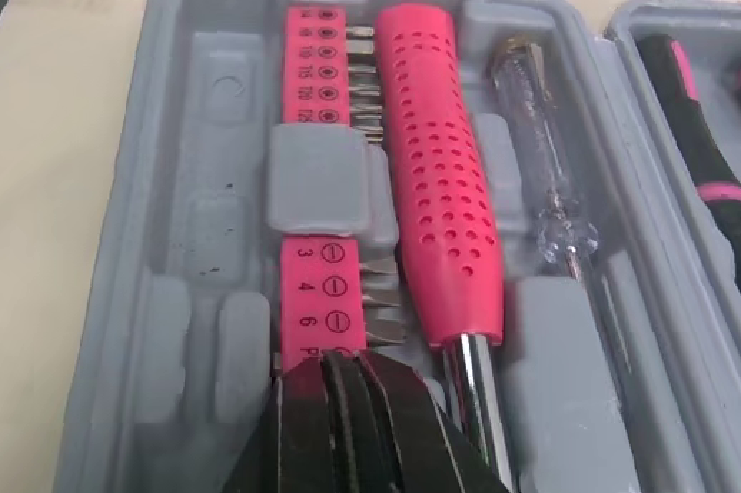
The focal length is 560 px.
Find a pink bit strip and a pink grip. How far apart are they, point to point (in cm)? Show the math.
Pink bit strip: at (318, 272), depth: about 11.3 cm
Pink grip: at (429, 182), depth: about 12.4 cm
Difference across the image: about 3.2 cm
Depth difference = 12.4 - 11.3 = 1.1 cm
Straight-line distance = sqrt(difference across the image^2 + depth difference^2) = sqrt(3.2^2 + 1.1^2) = 3.4 cm
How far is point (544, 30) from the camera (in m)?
0.157
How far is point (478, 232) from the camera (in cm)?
11.7
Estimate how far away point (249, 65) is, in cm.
15.6
